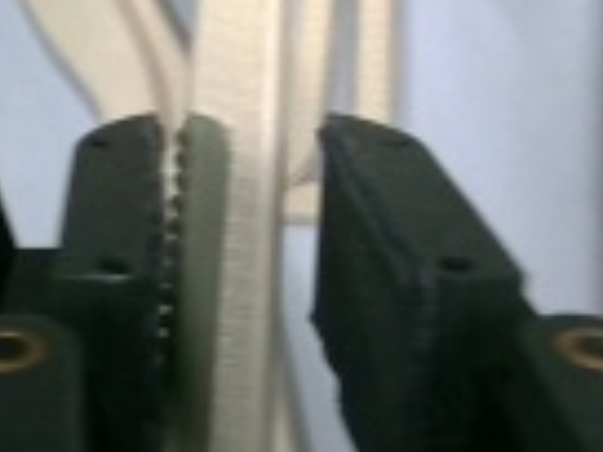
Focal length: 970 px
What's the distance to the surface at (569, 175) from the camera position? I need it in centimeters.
15.9 centimeters
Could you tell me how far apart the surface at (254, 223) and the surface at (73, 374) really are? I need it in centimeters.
2.9 centimeters
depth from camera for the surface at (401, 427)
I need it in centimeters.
8.1 centimeters
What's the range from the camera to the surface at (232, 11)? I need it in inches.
3.6 inches
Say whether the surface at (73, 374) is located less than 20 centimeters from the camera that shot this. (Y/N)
Y
